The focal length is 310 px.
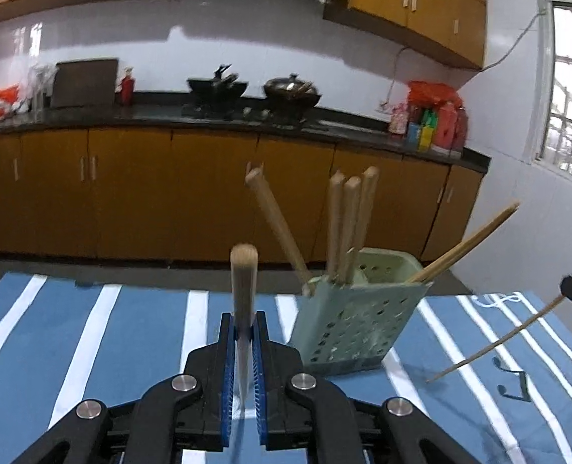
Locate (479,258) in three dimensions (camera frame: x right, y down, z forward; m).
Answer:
(1.349, 0.163, 1.832)

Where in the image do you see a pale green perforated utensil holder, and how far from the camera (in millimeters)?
(350, 320), 307 millimeters

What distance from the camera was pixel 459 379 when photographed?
367 millimetres

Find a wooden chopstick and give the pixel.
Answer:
(243, 289)

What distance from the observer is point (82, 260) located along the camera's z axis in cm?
138.8

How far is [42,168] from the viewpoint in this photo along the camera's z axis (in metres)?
1.077

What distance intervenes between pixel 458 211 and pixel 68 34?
2719mm

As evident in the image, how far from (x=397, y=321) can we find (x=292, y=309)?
17.0 centimetres

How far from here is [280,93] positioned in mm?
1476

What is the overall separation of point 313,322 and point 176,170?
3.838ft

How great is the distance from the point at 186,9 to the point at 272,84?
2.421 feet

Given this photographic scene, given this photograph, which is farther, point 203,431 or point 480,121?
point 480,121

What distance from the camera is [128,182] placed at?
1.249 meters

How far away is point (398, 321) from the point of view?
0.333 metres

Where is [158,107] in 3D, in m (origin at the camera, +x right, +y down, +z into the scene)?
(-0.660, -0.679, 1.466)

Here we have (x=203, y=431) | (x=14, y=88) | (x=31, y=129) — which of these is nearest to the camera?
(x=203, y=431)

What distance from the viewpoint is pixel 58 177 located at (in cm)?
112.6

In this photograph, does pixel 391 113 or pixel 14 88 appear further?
pixel 391 113

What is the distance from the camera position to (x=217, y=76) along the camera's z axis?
1.357m

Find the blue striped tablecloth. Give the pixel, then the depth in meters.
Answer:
(45, 371), 0.242 meters
